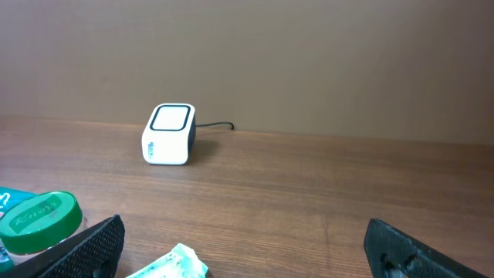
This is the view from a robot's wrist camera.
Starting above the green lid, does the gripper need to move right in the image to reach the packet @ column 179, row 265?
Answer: yes
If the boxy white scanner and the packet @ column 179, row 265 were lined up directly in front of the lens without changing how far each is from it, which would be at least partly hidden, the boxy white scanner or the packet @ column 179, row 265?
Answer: the boxy white scanner
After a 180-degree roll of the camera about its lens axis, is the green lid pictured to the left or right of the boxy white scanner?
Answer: right
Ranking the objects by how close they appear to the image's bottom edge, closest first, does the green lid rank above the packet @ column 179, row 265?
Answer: no
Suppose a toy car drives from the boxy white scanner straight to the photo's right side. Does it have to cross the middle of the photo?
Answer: yes
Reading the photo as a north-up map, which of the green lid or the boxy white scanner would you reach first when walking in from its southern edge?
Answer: the green lid
